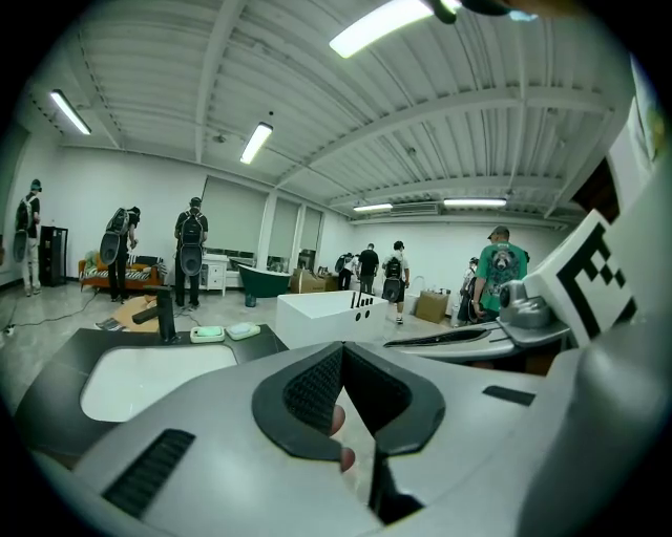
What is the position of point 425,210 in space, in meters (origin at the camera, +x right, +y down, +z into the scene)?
(2.113, -1.374, 3.422)

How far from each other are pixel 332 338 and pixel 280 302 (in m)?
0.68

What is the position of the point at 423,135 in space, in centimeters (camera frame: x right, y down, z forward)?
(112.5, -173.2, 157.7)

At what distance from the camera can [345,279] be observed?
14.149 feet

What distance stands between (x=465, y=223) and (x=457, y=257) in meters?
0.89

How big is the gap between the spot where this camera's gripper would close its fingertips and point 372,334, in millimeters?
2190

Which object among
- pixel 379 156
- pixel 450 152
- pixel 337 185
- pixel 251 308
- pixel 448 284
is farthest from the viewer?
pixel 448 284

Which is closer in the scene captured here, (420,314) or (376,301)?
(376,301)

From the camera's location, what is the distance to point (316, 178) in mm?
3375

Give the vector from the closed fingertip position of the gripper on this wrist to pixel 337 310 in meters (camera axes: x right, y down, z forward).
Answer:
(-0.013, 0.394, 1.464)

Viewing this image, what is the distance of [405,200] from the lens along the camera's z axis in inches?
148.15

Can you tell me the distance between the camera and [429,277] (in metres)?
3.84

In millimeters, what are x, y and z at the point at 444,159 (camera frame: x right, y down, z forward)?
(1657, -1673, 1912)

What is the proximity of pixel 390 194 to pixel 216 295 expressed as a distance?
426.0 centimetres

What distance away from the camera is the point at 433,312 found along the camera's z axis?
3.18m

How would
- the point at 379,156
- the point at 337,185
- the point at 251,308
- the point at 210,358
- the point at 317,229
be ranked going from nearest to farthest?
1. the point at 210,358
2. the point at 379,156
3. the point at 251,308
4. the point at 337,185
5. the point at 317,229

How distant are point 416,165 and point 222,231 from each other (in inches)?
166.19

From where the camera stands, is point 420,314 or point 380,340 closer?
point 380,340

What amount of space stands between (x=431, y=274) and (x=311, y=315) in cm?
365.4

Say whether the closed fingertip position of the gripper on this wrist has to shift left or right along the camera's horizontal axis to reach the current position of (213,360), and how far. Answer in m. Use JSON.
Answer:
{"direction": "left", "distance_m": 0.382}

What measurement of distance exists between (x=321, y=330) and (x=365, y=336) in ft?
2.73

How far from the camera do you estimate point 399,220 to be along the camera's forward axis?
4.15m

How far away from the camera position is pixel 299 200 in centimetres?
428.5

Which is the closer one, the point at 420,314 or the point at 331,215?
the point at 420,314

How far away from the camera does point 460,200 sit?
7.718 feet

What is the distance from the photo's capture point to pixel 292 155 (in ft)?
8.25

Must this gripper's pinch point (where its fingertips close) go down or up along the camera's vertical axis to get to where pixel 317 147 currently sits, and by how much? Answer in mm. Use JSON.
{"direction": "up", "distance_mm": 2029}
